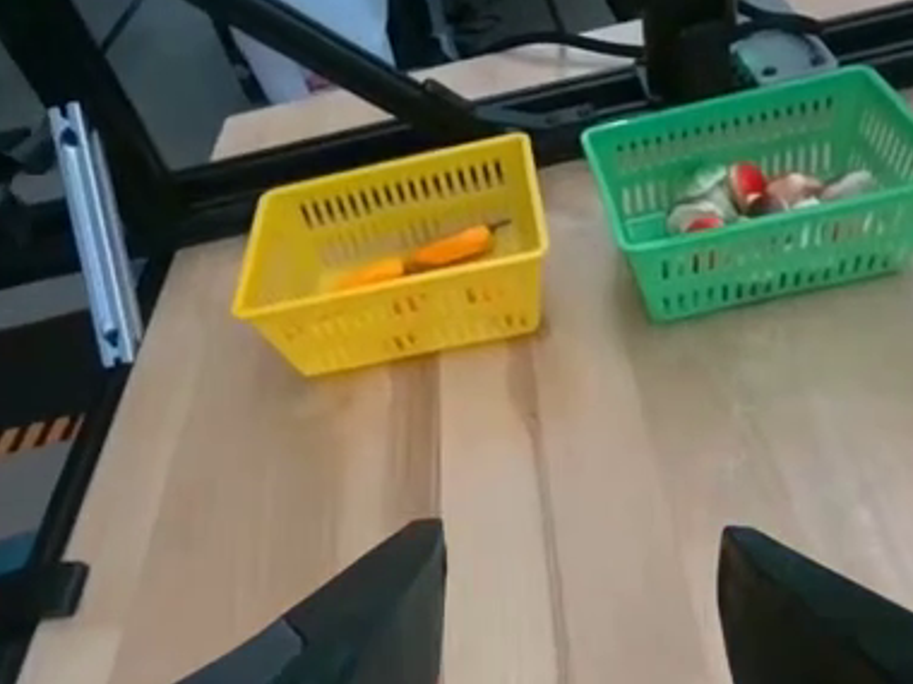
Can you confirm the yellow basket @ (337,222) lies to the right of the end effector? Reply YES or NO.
NO
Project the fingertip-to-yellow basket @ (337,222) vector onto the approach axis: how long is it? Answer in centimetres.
36.1 cm
